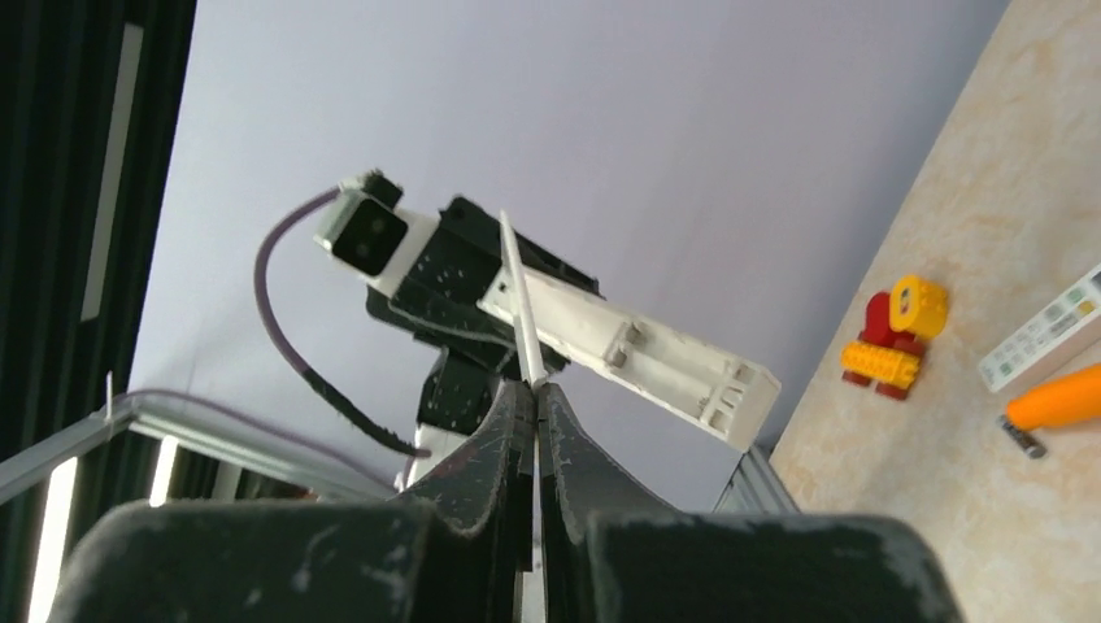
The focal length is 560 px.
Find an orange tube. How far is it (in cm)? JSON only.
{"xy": [1061, 403], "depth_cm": 38.6}
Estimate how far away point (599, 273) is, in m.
0.786
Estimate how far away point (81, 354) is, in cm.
222.0
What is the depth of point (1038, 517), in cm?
40.4
